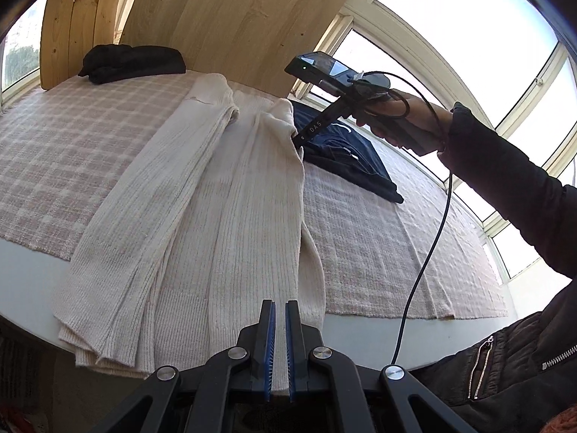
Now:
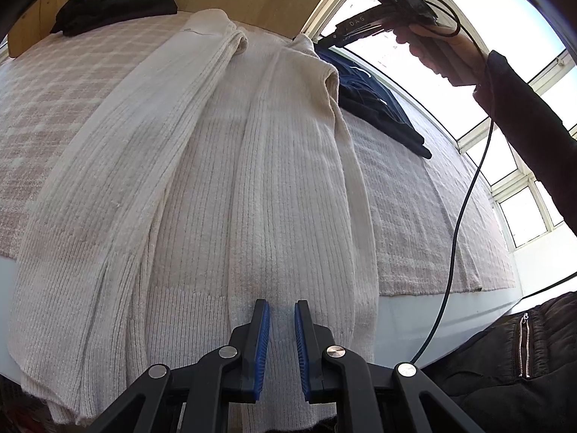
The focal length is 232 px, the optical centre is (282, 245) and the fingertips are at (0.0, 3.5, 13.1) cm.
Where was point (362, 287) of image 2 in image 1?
[307, 303]
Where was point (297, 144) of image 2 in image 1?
[267, 198]
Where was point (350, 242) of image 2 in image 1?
[296, 270]
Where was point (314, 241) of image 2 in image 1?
[270, 268]
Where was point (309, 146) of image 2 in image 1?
[275, 200]
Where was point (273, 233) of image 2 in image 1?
[241, 262]
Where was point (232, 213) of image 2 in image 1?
[215, 247]
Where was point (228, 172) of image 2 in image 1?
[216, 220]
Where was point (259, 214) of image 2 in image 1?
[232, 249]
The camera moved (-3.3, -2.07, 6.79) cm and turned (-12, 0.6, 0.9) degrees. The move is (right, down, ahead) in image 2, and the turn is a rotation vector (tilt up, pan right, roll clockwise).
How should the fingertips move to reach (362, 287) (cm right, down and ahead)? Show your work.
Same point in image 1: (307, 303)
Lens distortion: small
Without the rotation = (307, 303) rotated by (12, -0.6, -0.9) degrees = (304, 253)
Parallax in x = 304 − 362 = -58 px
Pixels from centre = 304 − 282 = 22 px
Depth = (focal length × move right − pixels from centre × move ahead) ÷ parallax = (232 × (-3.3) − 22 × 6.79) ÷ (-58) = (-765.6 − 149.38) ÷ (-58) = -914.98 ÷ (-58) = 15.8 cm
Right of the camera ≈ 5.8 cm
Down from the camera ≈ 3.0 cm
From the fingertips = (right, down, depth) − fingertips = (5.8, 3.0, 15.8) − (0.0, 3.5, 13.1) = (5.8, -0.5, 2.7) cm
Between the fingers? no
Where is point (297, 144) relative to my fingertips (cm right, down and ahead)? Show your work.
Same point in image 1: (267, 198)
Lens distortion: small
Without the rotation = (267, 198) rotated by (12, -0.6, -0.9) degrees = (262, 145)
Parallax in x = 262 − 297 = -35 px
Pixels from centre = 262 − 282 = -20 px
Depth = (focal length × move right − pixels from centre × move ahead) ÷ parallax = (232 × (-3.3) − (-20) × 6.79) ÷ (-35) = (-765.6 − (-135.8)) ÷ (-35) = -629.8 ÷ (-35) = 18.0 cm
Right of the camera ≈ 1.3 cm
Down from the camera ≈ -8.5 cm
From the fingertips = (right, down, depth) − fingertips = (1.3, -8.5, 18.0) − (0.0, 3.5, 13.1) = (1.3, -12.0, 4.9) cm
Between the fingers? no
